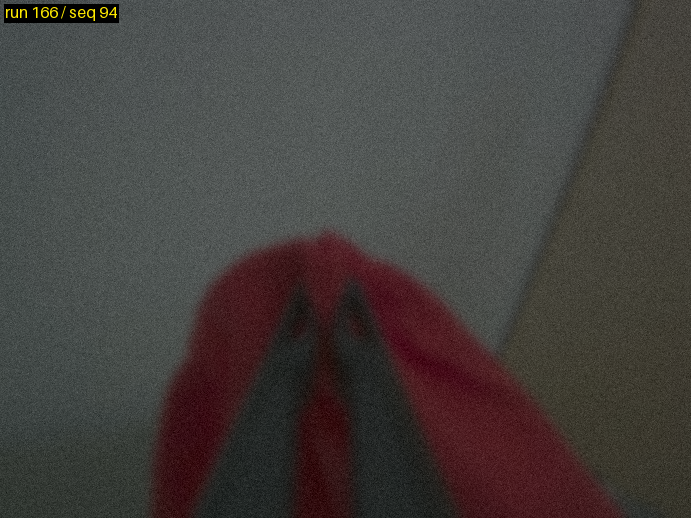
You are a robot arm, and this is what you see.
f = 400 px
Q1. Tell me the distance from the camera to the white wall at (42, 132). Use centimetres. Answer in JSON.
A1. {"value_cm": 39.3}

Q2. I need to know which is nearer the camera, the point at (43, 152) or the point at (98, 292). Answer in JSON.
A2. {"value": "point at (43, 152)"}

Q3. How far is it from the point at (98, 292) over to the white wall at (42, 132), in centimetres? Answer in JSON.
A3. {"value_cm": 19.1}

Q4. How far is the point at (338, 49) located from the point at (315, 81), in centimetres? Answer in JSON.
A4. {"value_cm": 5.5}

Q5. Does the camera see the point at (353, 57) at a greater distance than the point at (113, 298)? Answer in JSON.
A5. {"value": true}

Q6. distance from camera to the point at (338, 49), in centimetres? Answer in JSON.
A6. {"value_cm": 53.8}

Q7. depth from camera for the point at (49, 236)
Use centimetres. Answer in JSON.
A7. {"value_cm": 41.9}

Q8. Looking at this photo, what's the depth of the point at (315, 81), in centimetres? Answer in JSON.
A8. {"value_cm": 53.0}

